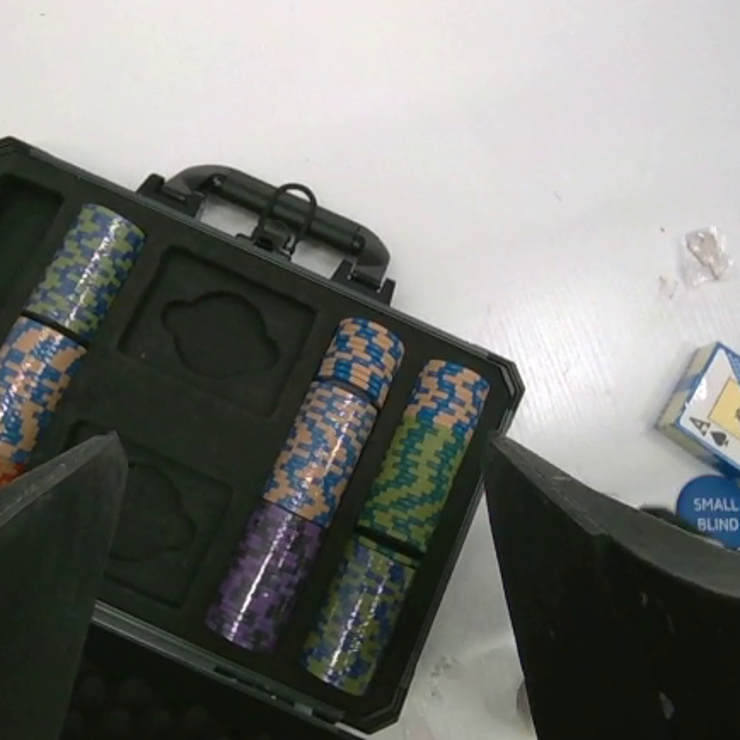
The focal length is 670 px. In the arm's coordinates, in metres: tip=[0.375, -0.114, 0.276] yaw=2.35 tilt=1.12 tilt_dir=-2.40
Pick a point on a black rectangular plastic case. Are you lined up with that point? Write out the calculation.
Black rectangular plastic case: at (207, 352)
Going straight down, the gripper lands at: (283, 500)
Offset right in the picture ≈ -0.044 m
Offset up in the picture ≈ 0.084 m
Picture right, in the arm's axes = (cos(yaw), sin(yaw)) = (cos(2.35), sin(2.35)) = (-0.703, 0.711)
Picture up, in the arm's axes = (-sin(yaw), cos(yaw)) = (-0.711, -0.703)
Move = offset right × picture right + offset up × picture up = -0.044 × (-0.703, 0.711) + 0.084 × (-0.711, -0.703) = (-0.029, -0.090) m
Goal = tip + move = (0.375, -0.114) + (-0.029, -0.090) = (0.346, -0.204) m
Length of the move = √((-0.029)² + (-0.090)²) = 0.095 m
Lined up (within 0.02 m)? 0.095 ≥ 0.02, so no
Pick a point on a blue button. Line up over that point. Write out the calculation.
Blue button: at (713, 502)
Going straight down, the gripper lands at: (283, 500)
Offset right in the picture ≈ 0.272 m
Offset up in the picture ≈ 0.002 m
Picture right, in the arm's axes = (cos(yaw), sin(yaw)) = (cos(2.35), sin(2.35)) = (-0.703, 0.711)
Picture up, in the arm's axes = (-sin(yaw), cos(yaw)) = (-0.711, -0.703)
Move = offset right × picture right + offset up × picture up = 0.272 × (-0.703, 0.711) + 0.002 × (-0.711, -0.703) = (-0.193, 0.192) m
Goal = tip + move = (0.375, -0.114) + (-0.193, 0.192) = (0.182, 0.078) m
Length of the move = √((-0.193)² + 0.192²) = 0.272 m
Lined up to begin with (within 0.02 m)? 0.272 ≥ 0.02, so no
